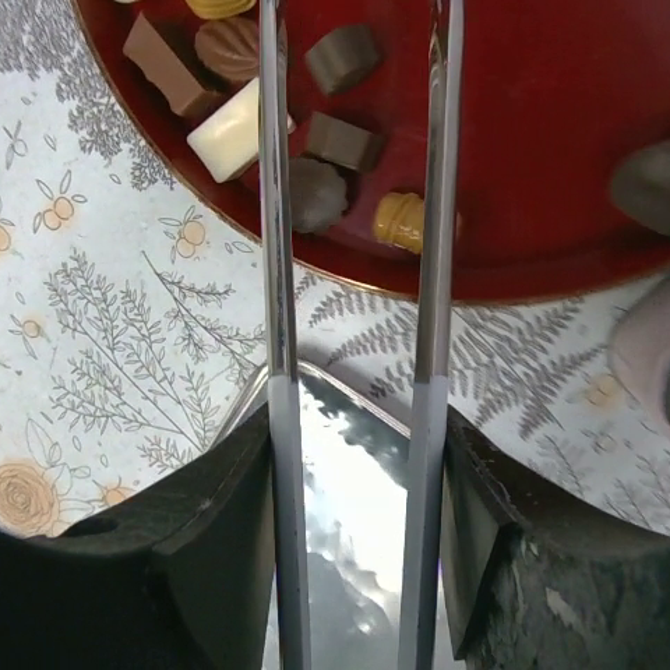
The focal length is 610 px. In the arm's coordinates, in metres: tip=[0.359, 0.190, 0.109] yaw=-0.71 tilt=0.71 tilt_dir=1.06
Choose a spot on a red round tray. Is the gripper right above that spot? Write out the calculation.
Red round tray: pixel (592, 73)
Going straight down, the gripper lands at: (402, 343)
Offset right in the picture ≈ 0.068 m
Offset up in the picture ≈ 0.099 m
Picture right, in the arm's axes = (cos(yaw), sin(yaw)) = (cos(-0.71), sin(-0.71)) = (0.758, -0.652)
Picture up, in the arm's axes = (-sin(yaw), cos(yaw)) = (0.652, 0.758)
Move = offset right × picture right + offset up × picture up = 0.068 × (0.758, -0.652) + 0.099 × (0.652, 0.758) = (0.116, 0.031) m
Goal = tip + move = (0.359, 0.190) + (0.116, 0.031) = (0.475, 0.221) m
Length of the move = √(0.116² + 0.031²) = 0.120 m
Lined up (within 0.02 m)? 0.120 ≥ 0.02, so no
